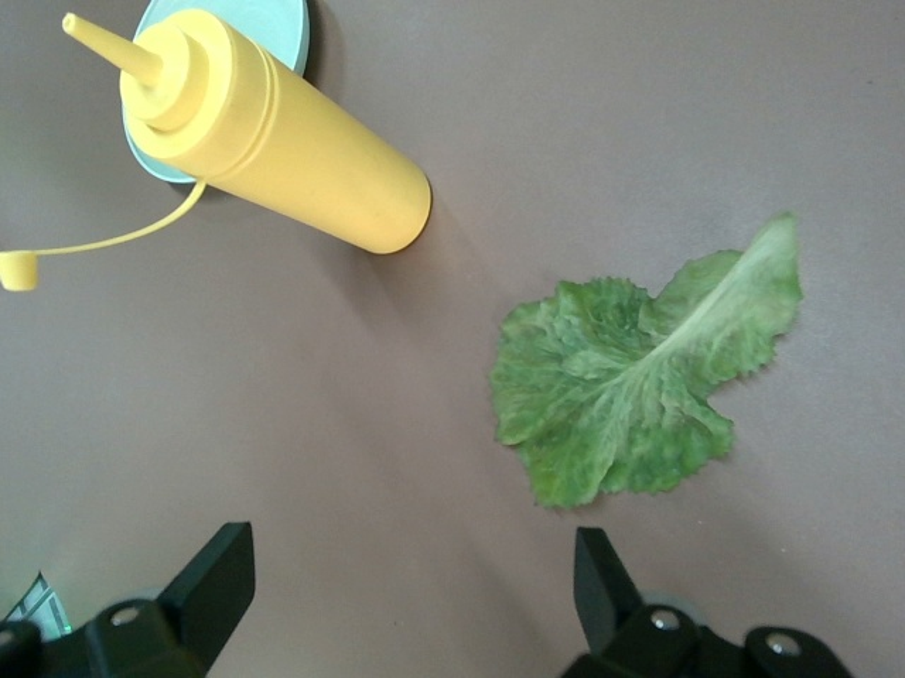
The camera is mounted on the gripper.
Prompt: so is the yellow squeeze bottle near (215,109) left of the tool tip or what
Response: yes

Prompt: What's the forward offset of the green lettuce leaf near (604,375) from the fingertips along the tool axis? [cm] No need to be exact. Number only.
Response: 12

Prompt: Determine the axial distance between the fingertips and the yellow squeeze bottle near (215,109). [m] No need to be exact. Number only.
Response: 0.06

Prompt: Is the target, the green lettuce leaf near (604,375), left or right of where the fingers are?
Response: right

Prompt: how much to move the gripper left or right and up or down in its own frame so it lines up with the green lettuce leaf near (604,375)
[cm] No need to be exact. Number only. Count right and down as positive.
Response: (9, -3)

